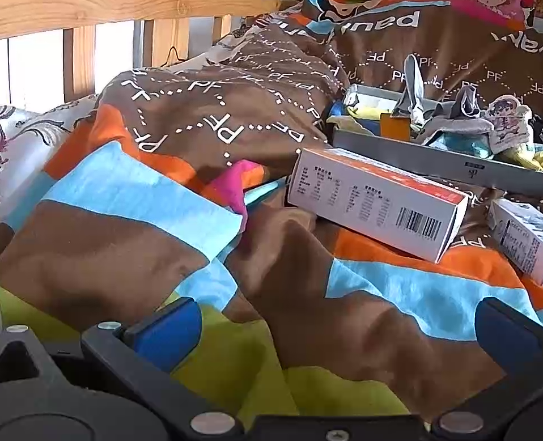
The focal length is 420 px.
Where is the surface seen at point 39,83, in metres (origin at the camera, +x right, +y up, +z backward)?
(-1.194, 0.657, -1.830)

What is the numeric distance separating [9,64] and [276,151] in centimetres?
215.5

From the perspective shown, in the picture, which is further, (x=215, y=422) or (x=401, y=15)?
(x=401, y=15)

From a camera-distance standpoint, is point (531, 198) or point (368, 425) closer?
point (368, 425)

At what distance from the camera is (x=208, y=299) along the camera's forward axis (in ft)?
0.695

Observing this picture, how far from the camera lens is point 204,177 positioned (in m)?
0.329

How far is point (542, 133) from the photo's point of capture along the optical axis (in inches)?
18.44

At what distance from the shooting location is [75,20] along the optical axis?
455 millimetres

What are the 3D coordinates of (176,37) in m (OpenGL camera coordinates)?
(-0.179, 0.320, -0.696)

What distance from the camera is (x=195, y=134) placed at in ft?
1.126

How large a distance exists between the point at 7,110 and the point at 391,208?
33.1 cm

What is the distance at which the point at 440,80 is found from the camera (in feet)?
2.387

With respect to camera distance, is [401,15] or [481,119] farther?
[401,15]

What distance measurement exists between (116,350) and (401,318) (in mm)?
167

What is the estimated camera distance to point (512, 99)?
18.63 inches

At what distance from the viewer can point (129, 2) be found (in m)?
0.540

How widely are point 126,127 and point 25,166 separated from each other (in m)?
0.089

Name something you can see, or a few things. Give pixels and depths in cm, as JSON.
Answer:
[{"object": "socks", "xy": [480, 125], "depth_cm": 44.6}]
